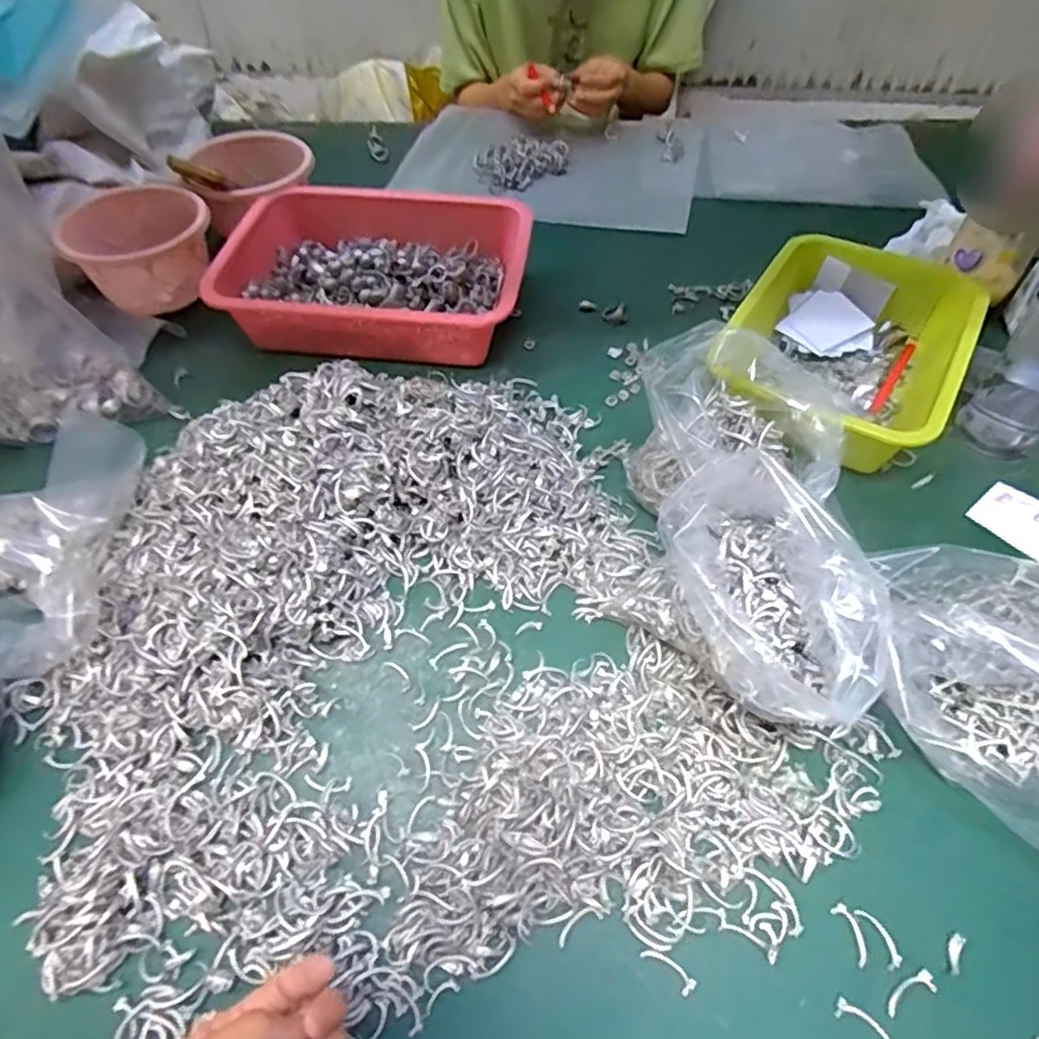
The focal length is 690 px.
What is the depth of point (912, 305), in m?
0.609
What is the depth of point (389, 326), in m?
0.691
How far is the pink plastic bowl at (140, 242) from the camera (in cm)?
72.6
